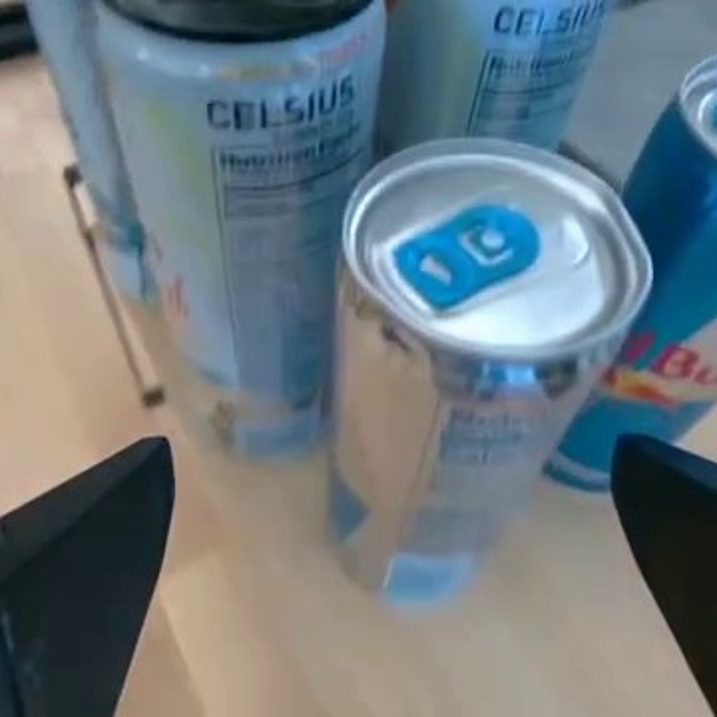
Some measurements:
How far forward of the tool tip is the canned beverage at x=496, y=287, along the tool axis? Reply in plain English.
The canned beverage at x=496, y=287 lies ahead of the gripper tips, along the gripper axis, by 1.0cm.

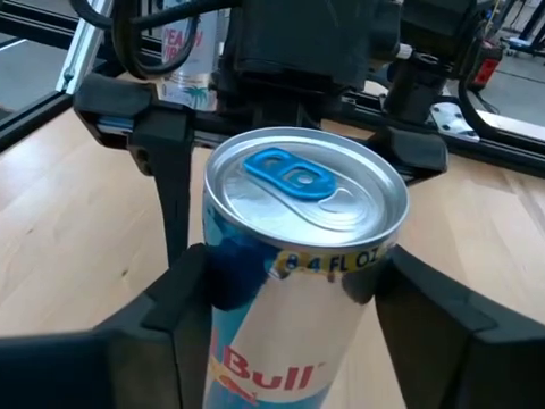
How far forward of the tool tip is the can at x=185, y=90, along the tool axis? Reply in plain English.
The can at x=185, y=90 lies ahead of the gripper tips, along the gripper axis, by 28.9cm.

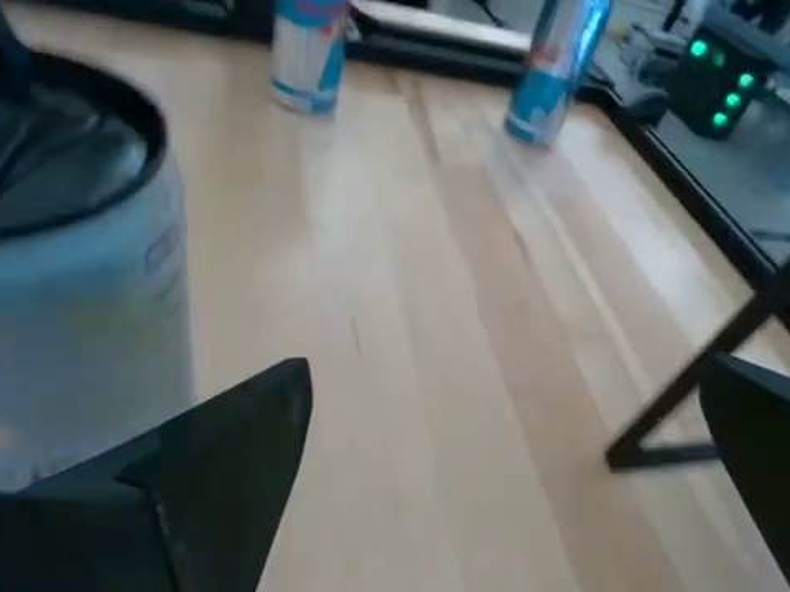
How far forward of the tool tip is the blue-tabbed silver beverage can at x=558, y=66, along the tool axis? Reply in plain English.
The blue-tabbed silver beverage can at x=558, y=66 lies ahead of the gripper tips, along the gripper axis, by 37.7cm.

